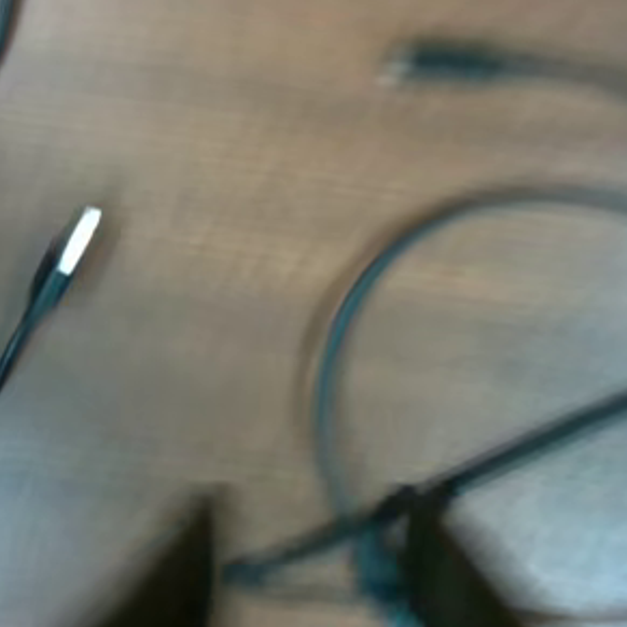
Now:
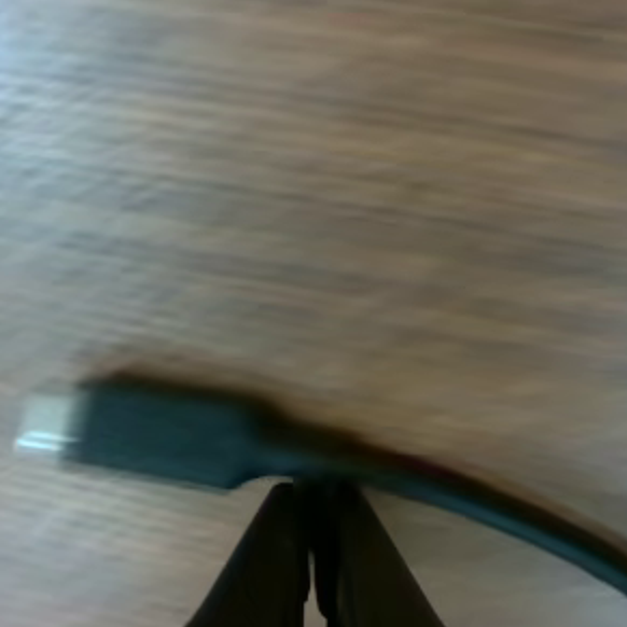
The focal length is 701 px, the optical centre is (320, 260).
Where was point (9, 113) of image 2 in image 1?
out of view
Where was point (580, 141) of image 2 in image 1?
out of view
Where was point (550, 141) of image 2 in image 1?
out of view
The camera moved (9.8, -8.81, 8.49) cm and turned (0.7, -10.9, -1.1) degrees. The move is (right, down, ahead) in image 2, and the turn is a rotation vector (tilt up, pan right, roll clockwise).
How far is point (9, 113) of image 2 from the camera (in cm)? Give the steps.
In image 1: out of view, so can't triangulate
Depth ≈ 9.2 cm
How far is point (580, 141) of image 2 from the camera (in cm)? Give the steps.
In image 1: out of view, so can't triangulate
Depth ≈ 8.3 cm
